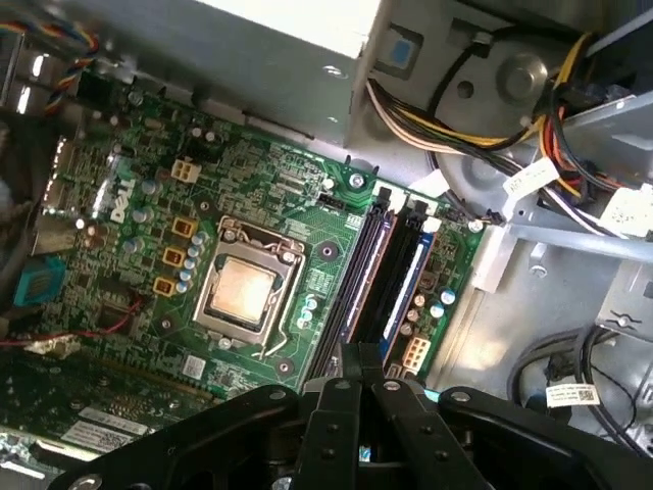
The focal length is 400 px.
The true width of the square silver processor socket seen at column 245, row 291 is 2 inches.
From where the picture was taken, the square silver processor socket seen at column 245, row 291 is about 9 inches away.
